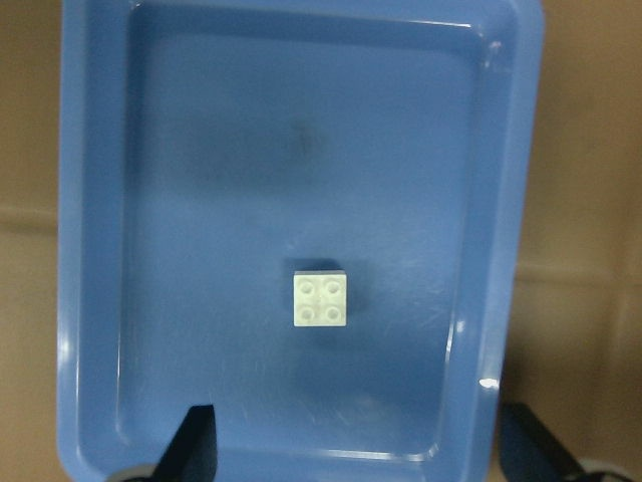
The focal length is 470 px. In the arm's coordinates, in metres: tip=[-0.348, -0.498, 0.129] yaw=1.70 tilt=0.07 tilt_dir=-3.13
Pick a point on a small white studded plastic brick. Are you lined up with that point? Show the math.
Small white studded plastic brick: at (319, 290)
Where the gripper would land: (344, 326)
Error right in the image: about -0.014 m
Error up in the image: about 0.023 m
Image right, in the arm's axes = (cos(yaw), sin(yaw)) = (cos(1.70), sin(1.70)) = (-0.129, 0.992)
Image up, in the arm's axes = (-sin(yaw), cos(yaw)) = (-0.992, -0.129)
Move = error right * image right + error up * image up = -0.014 * (-0.129, 0.992) + 0.023 * (-0.992, -0.129) = (-0.021, -0.017) m
Goal = tip + move = (-0.348, -0.498) + (-0.021, -0.017) = (-0.369, -0.515) m
Distance to move = sqrt((-0.021)^2 + (-0.017)^2) = 0.027 m
Lined up (within 0.02 m)? 0.027 >= 0.02, so no
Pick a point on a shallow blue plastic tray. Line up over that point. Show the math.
Shallow blue plastic tray: at (251, 143)
Where the gripper would land: (344, 326)
Error right in the image: about -0.055 m
Error up in the image: about 0.116 m
Image right, in the arm's axes = (cos(yaw), sin(yaw)) = (cos(1.70), sin(1.70)) = (-0.129, 0.992)
Image up, in the arm's axes = (-sin(yaw), cos(yaw)) = (-0.992, -0.129)
Move = error right * image right + error up * image up = -0.055 * (-0.129, 0.992) + 0.116 * (-0.992, -0.129) = (-0.108, -0.070) m
Goal = tip + move = (-0.348, -0.498) + (-0.108, -0.070) = (-0.456, -0.568) m
Distance to move = sqrt((-0.108)^2 + (-0.070)^2) = 0.129 m
Lined up already (within 0.02 m)? 0.129 >= 0.02, so no
